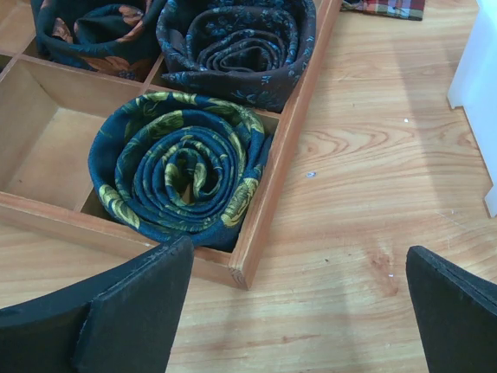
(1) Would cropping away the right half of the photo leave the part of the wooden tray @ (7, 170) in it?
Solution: yes
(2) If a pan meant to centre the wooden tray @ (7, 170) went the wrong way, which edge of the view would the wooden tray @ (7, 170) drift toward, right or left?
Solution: left
